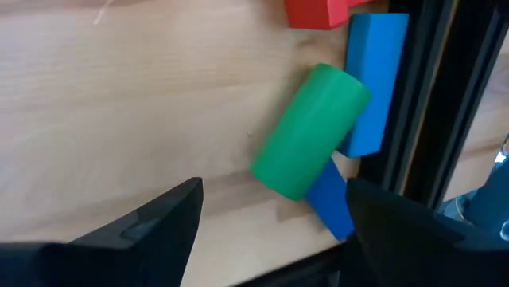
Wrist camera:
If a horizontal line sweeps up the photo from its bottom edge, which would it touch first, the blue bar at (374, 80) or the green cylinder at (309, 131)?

the green cylinder

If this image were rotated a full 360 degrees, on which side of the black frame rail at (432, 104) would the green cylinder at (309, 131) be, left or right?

left

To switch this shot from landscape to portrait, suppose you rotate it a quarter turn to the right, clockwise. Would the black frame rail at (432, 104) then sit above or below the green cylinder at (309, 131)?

below

